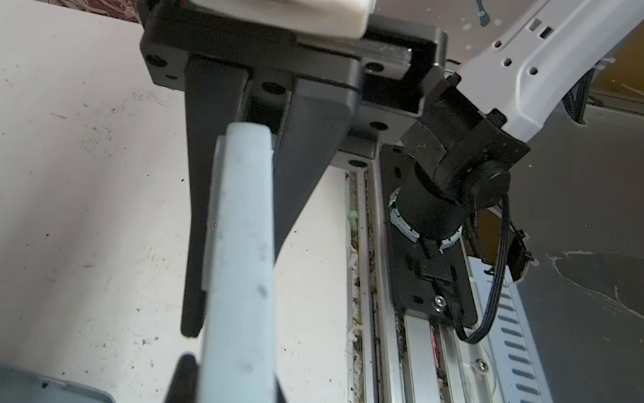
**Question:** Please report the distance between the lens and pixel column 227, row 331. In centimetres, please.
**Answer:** 7.3 centimetres

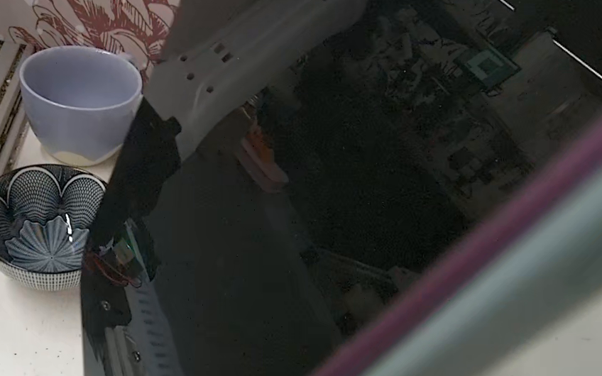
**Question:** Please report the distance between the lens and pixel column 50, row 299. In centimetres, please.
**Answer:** 33.8 centimetres

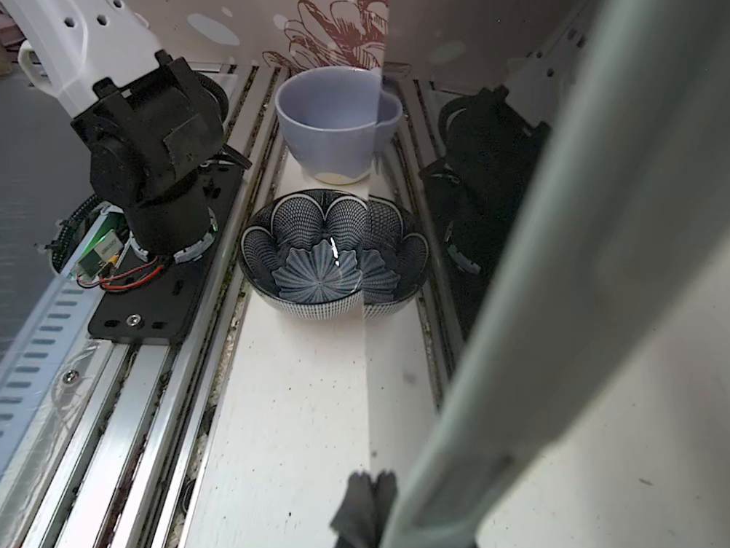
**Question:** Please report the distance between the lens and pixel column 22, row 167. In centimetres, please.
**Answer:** 52.0 centimetres

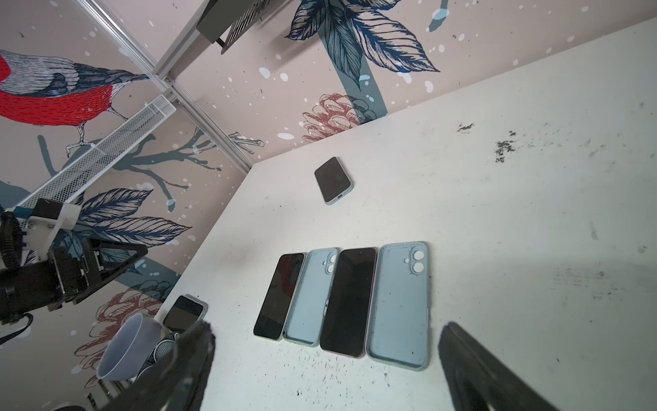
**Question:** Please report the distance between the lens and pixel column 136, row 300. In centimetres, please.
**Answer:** 67.6 centimetres

